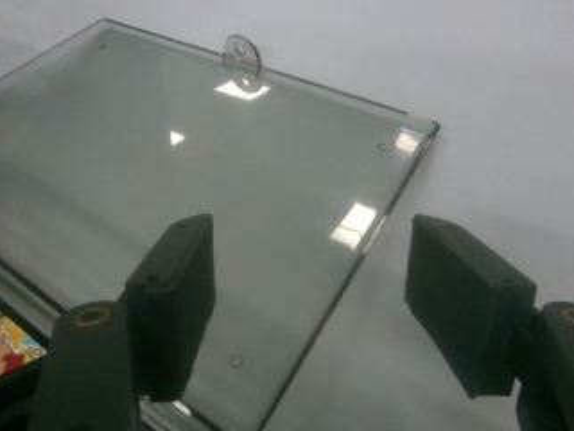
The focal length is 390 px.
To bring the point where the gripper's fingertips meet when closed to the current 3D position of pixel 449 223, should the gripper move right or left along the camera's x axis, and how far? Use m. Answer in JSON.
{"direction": "right", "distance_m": 0.031}

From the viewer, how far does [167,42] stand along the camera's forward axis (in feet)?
0.65

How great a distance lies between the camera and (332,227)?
0.14m

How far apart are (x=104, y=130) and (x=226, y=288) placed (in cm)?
10.3

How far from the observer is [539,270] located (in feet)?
0.41

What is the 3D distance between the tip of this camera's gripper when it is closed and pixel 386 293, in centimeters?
3.9

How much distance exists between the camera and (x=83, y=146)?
0.18 meters

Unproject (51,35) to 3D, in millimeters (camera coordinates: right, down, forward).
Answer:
(-137, -105, 221)

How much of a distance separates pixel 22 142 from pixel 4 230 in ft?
0.16

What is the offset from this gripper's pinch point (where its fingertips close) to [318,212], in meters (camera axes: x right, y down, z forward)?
(0.006, -0.008, 0.035)

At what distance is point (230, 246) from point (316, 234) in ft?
0.11

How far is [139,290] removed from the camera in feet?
0.22

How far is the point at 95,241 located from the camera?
0.531 feet

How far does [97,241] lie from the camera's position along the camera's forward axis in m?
0.16

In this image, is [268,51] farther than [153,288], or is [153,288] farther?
[268,51]

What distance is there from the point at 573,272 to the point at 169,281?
124 mm

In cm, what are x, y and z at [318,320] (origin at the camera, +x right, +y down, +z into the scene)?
(1.1, 3.6, 13.2)

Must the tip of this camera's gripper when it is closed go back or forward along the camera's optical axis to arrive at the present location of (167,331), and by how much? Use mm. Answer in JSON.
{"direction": "back", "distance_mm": 45}

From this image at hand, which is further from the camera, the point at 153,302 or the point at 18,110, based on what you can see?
the point at 18,110

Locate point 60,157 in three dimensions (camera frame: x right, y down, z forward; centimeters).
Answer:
(-10.9, -2.8, 18.4)

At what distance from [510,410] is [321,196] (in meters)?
0.09

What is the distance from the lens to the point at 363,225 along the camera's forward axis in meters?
0.14

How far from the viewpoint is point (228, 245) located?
0.15m

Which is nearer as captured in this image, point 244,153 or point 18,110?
point 244,153

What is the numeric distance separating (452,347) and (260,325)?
0.07 meters

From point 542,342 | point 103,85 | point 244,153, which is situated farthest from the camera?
point 103,85

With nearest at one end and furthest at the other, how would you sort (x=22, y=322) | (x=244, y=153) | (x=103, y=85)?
1. (x=22, y=322)
2. (x=244, y=153)
3. (x=103, y=85)
